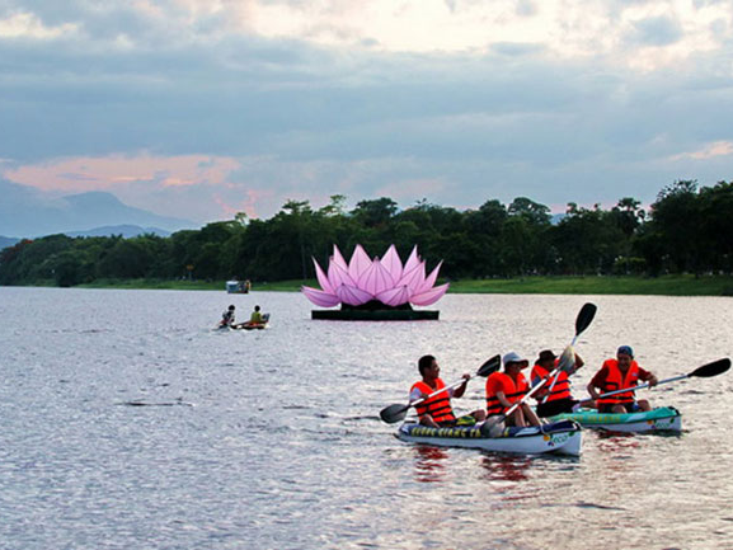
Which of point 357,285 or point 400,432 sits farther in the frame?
point 357,285

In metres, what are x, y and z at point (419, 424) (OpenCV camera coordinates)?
(0.88, 2.48, 17.49)

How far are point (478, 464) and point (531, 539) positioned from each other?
434cm

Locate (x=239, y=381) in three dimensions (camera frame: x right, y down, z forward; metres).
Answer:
(-3.46, 2.91, 28.75)

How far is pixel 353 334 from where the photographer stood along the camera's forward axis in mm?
49028

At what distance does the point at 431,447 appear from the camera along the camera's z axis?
1717cm

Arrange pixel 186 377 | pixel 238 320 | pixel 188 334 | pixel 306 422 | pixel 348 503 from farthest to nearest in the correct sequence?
pixel 238 320 > pixel 188 334 > pixel 186 377 > pixel 306 422 > pixel 348 503

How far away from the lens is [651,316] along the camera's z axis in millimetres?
63845

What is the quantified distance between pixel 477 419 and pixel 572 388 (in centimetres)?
986

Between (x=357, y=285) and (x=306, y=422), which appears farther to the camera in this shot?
(x=357, y=285)

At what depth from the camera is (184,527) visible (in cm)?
1208

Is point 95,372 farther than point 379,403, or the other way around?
point 95,372

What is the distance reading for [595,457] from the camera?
639 inches

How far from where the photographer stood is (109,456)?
16.7 meters

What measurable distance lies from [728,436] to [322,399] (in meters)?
9.45

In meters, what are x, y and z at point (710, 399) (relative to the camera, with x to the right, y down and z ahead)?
(7.80, 2.82, 24.01)

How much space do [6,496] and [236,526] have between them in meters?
3.56

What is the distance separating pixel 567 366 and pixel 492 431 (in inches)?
99.2

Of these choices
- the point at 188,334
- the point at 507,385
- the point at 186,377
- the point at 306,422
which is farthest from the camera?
the point at 188,334

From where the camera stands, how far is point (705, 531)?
1174cm

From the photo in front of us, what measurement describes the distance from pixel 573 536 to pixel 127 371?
74.6 ft

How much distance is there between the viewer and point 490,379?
16.5 m

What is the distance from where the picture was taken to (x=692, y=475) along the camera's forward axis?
14917mm
